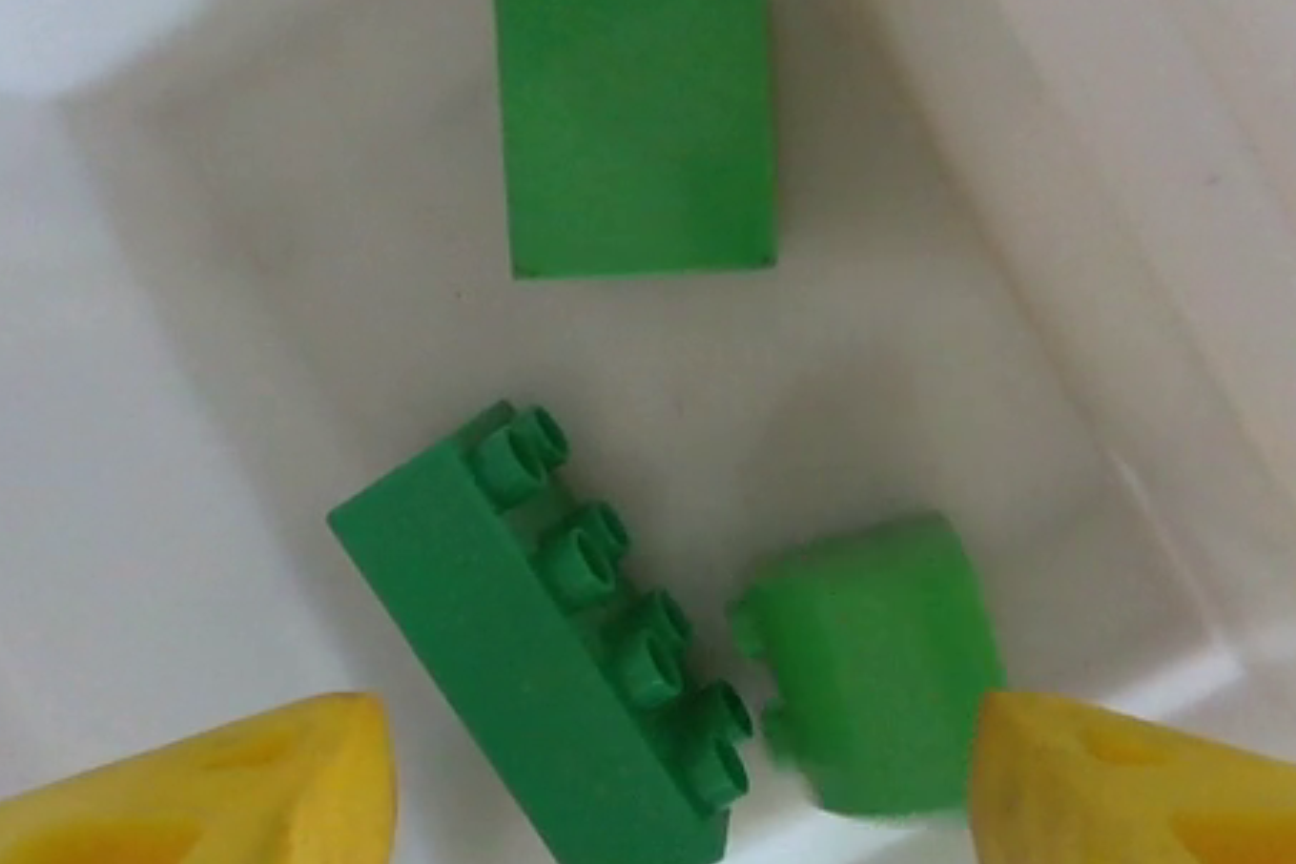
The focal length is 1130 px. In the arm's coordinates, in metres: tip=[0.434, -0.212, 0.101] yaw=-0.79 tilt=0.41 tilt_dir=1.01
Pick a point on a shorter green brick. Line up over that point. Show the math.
Shorter green brick: at (868, 625)
Spot straight below the gripper: (725, 537)
Offset right in the picture ≈ 0.019 m
Offset up in the picture ≈ -0.003 m
Picture right, in the arm's axes = (cos(yaw), sin(yaw)) = (cos(-0.79), sin(-0.79)) = (0.704, -0.710)
Picture up, in the arm's axes = (-sin(yaw), cos(yaw)) = (0.710, 0.704)
Move = offset right · picture right + offset up · picture up = 0.019 · (0.704, -0.710) + (-0.003) · (0.710, 0.704) = (0.011, -0.016) m
Goal = tip + move = (0.434, -0.212) + (0.011, -0.016) = (0.445, -0.228) m
Length of the move = √(0.011² + (-0.016)²) = 0.019 m
Lined up before the move (within 0.02 m)? 0.019 < 0.02, so yes
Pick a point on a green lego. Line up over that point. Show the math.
Green lego: at (633, 47)
Spot straight below the gripper: (725, 537)
Offset right in the picture ≈ -0.008 m
Offset up in the picture ≈ 0.066 m
Picture right, in the arm's axes = (cos(yaw), sin(yaw)) = (cos(-0.79), sin(-0.79)) = (0.704, -0.710)
Picture up, in the arm's axes = (-sin(yaw), cos(yaw)) = (0.710, 0.704)
Move = offset right · picture right + offset up · picture up = -0.008 · (0.704, -0.710) + 0.066 · (0.710, 0.704) = (0.041, 0.052) m
Goal = tip + move = (0.434, -0.212) + (0.041, 0.052) = (0.475, -0.160) m
Length of the move = √(0.041² + 0.052²) = 0.066 m
Lined up before the move (within 0.02 m)? 0.066 ≥ 0.02, so no
